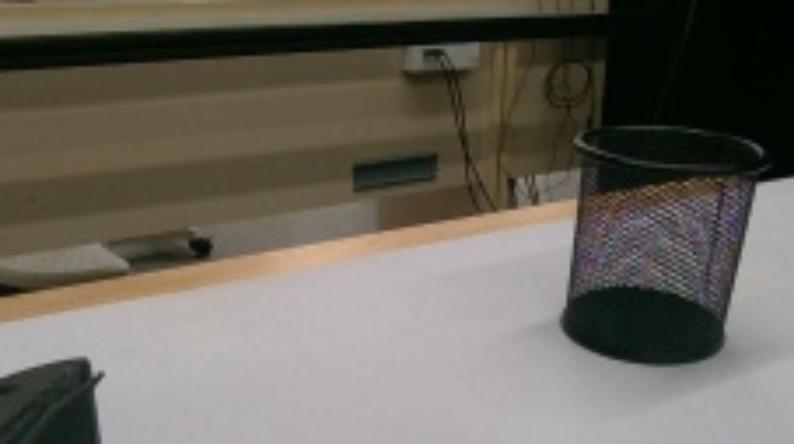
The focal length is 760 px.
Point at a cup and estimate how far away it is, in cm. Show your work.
Pixel: (666, 173)
Endpoints: (574, 238), (738, 251)
Size in the image = √((738 - 574)² + (251 - 238)²) = 165 px
Actual size ≈ 7.4 cm
Distance = focal length · actual size / size in the image = 760 · 7.4 / 165 = 34.1 cm
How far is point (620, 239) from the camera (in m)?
0.35
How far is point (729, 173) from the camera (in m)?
0.33
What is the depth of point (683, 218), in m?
0.34
